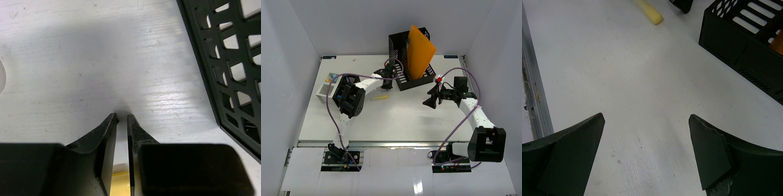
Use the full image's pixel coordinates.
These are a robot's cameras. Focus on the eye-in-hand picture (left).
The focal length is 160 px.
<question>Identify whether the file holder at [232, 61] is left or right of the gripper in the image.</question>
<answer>right</answer>
